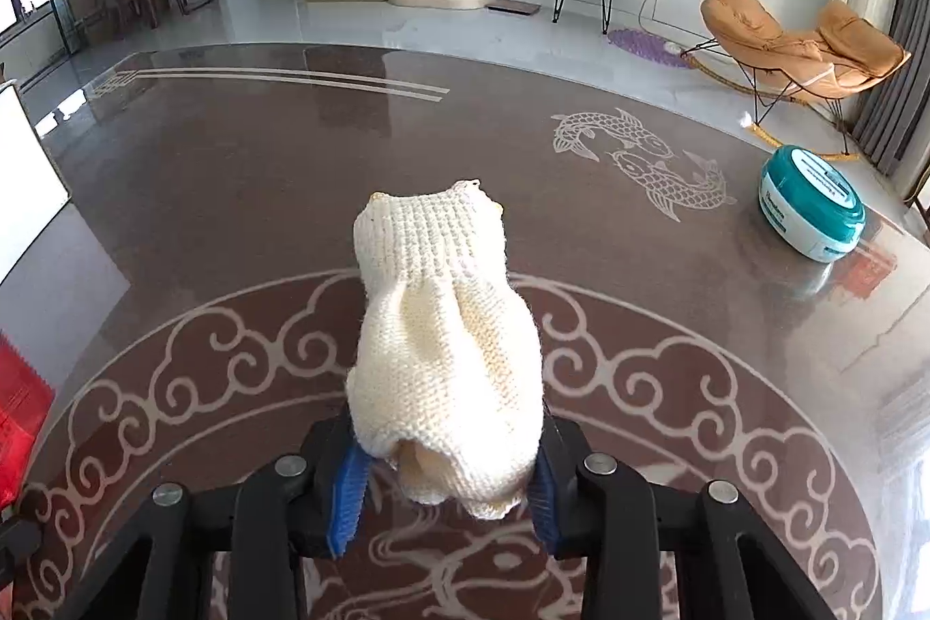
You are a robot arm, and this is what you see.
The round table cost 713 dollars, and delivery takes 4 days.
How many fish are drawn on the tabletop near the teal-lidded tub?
Two fish

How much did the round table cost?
The round table cost 713 dollars.

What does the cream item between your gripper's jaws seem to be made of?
Knitted yarn

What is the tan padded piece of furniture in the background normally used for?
It is normally used for sitting and relaxing.

What's the actual width across the cream knitted glove at pixel (444, 356)?
4.2 cm

